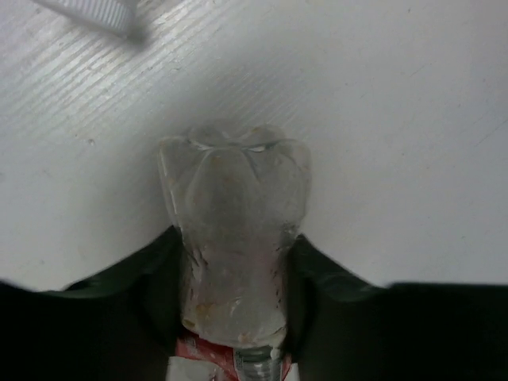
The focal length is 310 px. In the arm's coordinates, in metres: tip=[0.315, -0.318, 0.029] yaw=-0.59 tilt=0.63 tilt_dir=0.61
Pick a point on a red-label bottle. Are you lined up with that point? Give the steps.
Red-label bottle: pixel (235, 186)
Where the gripper would land if it went straight down: (236, 228)
Error right in the picture ≈ -0.004 m
Error up in the picture ≈ 0.026 m
Picture right, in the arm's axes = (cos(yaw), sin(yaw)) = (cos(-0.59), sin(-0.59)) = (0.831, -0.556)
Picture up, in the arm's axes = (-sin(yaw), cos(yaw)) = (0.556, 0.831)
Move = error right · picture right + error up · picture up = -0.004 · (0.831, -0.556) + 0.026 · (0.556, 0.831) = (0.011, 0.024) m
New position = tip + move = (0.315, -0.318) + (0.011, 0.024) = (0.326, -0.294) m
Distance to move = √(0.011² + 0.024²) = 0.026 m
Lined up (within 0.02 m)? 0.026 ≥ 0.02, so no
